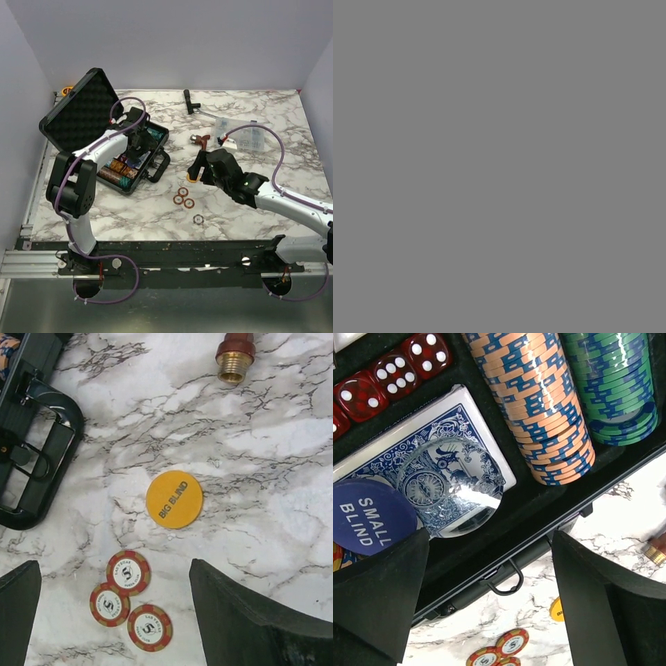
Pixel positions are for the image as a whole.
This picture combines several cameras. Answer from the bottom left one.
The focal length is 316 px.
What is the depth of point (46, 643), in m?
0.316
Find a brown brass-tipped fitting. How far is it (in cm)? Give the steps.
Location: (237, 352)
Edges: (215, 358), (254, 358)
Size in the image = 254 - 215 = 39 px
Actual size ≈ 2.7 cm
Distance from the camera = focal length * actual size / size in the image = 316 * 2.7 / 39 = 21.9 cm
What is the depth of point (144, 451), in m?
0.272
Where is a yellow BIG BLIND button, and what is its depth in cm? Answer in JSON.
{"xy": [174, 500], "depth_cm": 25.7}
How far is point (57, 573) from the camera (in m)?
0.310
